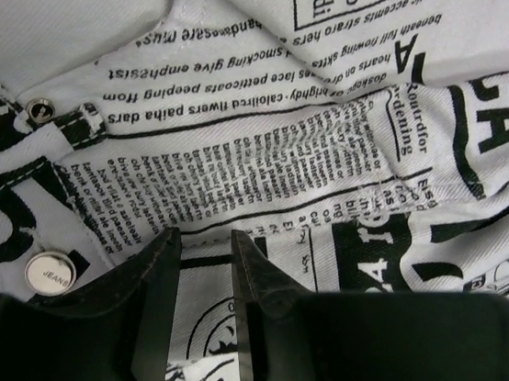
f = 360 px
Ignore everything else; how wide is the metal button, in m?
0.019 m
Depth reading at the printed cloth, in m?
0.147 m
